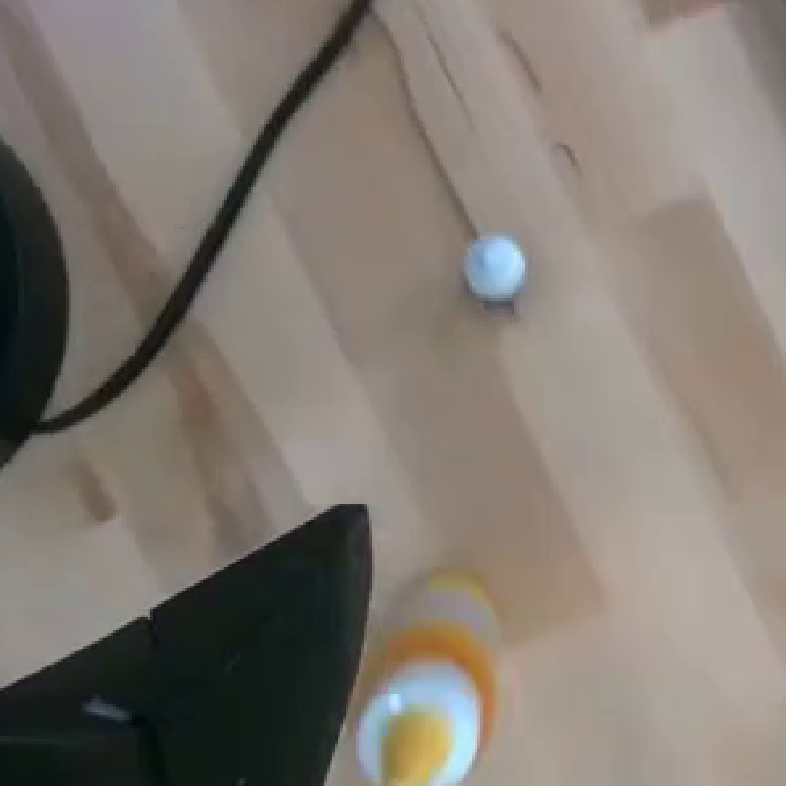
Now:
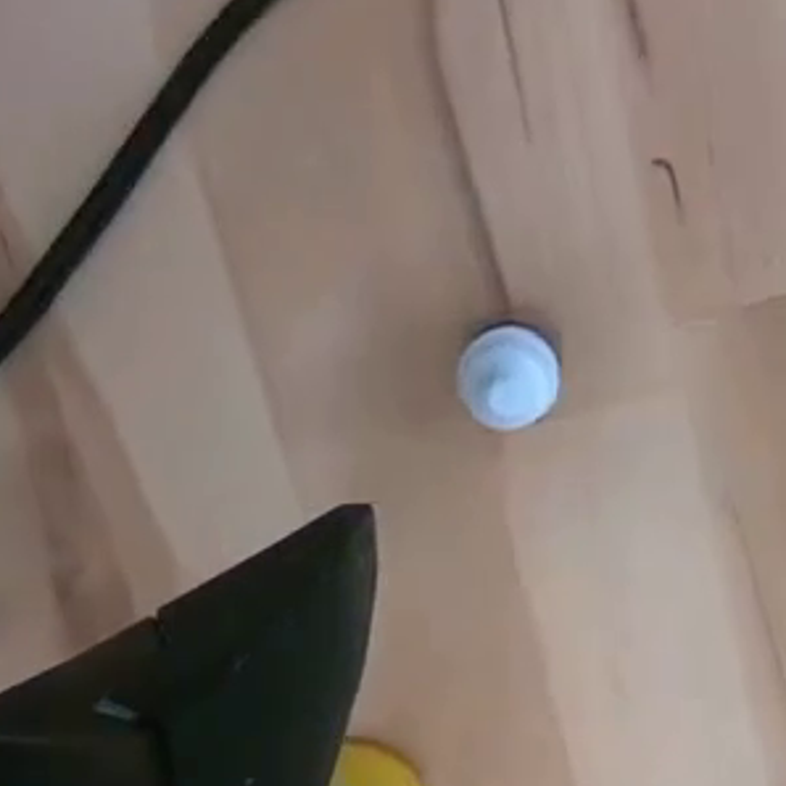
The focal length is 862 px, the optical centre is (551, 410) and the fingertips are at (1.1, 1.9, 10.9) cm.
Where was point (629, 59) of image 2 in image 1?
[528, 91]
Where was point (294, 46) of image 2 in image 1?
[324, 120]
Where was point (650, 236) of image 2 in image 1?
[563, 187]
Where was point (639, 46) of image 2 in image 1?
[533, 83]
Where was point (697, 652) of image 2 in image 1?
[659, 463]
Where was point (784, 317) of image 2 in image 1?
[660, 222]
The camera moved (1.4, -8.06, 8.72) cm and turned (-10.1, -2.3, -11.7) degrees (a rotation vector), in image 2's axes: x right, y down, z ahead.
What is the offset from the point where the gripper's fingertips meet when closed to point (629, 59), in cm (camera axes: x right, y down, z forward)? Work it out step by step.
Match in image 1: (528, 91)
Lens distortion: small
With the camera's turn undone = (528, 91) rotated by (10.1, 2.3, 11.7) degrees = (649, -90)
Disparity in y = -90 - 59 = -149 px
Pixels from centre = -90 - 410 = -500 px
Depth = (focal length · move down - pixels from centre · move ahead) / disparity = (862 · (-8.06) - (-500) · 8.72) / (-149) = (-6947.72 - (-4360)) / (-149) = -2587.72 / (-149) = 17.4 cm
Right of the camera = (x - centre x) · depth / focal length = (629 - 551) · 17.4 / 862 = 1.6 cm
Down from the camera = (y - centre y) · depth / focal length = (59 - 410) · 17.4 / 862 = -7.1 cm
Offset = (right, down, depth) - fingertips = (1.6, -7.1, 17.4) - (1.1, 1.9, 10.9) = (0.5, -9.0, 6.5) cm
Between the fingers? no
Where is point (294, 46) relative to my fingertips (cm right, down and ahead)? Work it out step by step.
Match in image 1: (324, 120)
Lens distortion: small
With the camera's turn undone = (324, 120) rotated by (10.1, 2.3, 11.7) degrees = (427, -98)
Disparity in y = -98 - 46 = -144 px
Pixels from centre = -98 - 410 = -508 px
Depth = (focal length · move down - pixels from centre · move ahead) / disparity = (862 · (-8.06) - (-508) · 8.72) / (-144) = (-6947.72 - (-4429.76)) / (-144) = -2517.96 / (-144) = 17.5 cm
Right of the camera = (x - centre x) · depth / focal length = (294 - 551) · 17.5 / 862 = -5.2 cm
Down from the camera = (y - centre y) · depth / focal length = (46 - 410) · 17.5 / 862 = -7.4 cm
Offset = (right, down, depth) - fingertips = (-5.2, -7.4, 17.5) - (1.1, 1.9, 10.9) = (-6.3, -9.3, 6.6) cm
Between the fingers? no
